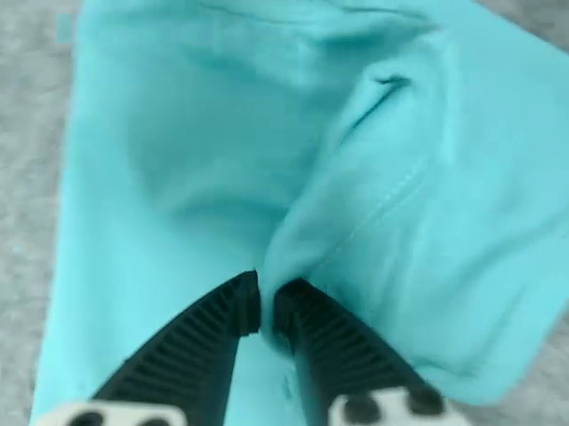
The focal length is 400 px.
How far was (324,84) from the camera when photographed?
137 millimetres

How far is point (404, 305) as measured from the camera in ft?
0.46

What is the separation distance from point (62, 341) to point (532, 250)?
0.587ft

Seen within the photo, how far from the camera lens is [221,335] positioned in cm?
10.1

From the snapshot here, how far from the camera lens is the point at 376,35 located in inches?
5.19

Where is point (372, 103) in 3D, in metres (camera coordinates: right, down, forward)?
(0.029, -0.036, 0.130)

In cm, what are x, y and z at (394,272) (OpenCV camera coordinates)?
(3.9, 2.0, 14.0)

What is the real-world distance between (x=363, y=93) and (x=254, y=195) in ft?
0.17

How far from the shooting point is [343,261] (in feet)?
0.46

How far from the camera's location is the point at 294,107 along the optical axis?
0.14 meters

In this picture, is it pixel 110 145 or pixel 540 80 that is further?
pixel 110 145

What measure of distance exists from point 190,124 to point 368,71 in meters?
0.06

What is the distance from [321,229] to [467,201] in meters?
0.05

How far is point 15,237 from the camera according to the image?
0.580ft

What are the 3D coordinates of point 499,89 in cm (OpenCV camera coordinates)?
(6.9, -4.0, 12.8)

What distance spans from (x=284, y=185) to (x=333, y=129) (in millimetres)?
26

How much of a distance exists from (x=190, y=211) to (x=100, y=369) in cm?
7.5

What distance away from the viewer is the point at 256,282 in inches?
4.94

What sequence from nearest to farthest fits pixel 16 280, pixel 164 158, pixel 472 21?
pixel 472 21
pixel 164 158
pixel 16 280

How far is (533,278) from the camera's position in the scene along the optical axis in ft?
0.45

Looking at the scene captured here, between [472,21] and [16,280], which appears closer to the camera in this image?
[472,21]

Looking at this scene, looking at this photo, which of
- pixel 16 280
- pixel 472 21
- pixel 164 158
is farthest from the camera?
pixel 16 280
